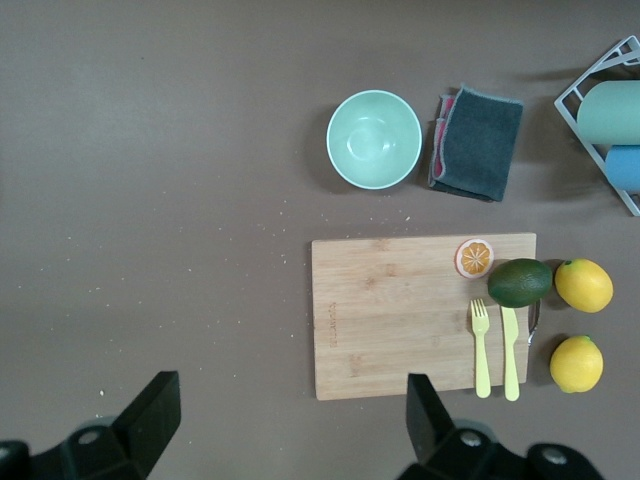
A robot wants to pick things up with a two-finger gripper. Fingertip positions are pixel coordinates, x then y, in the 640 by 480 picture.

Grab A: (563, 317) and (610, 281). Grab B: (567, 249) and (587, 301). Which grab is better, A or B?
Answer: A

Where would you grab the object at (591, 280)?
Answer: [[564, 310], [592, 255]]

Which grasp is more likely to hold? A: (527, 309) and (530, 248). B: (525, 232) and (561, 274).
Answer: A

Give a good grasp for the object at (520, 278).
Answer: [[502, 311], [529, 252]]

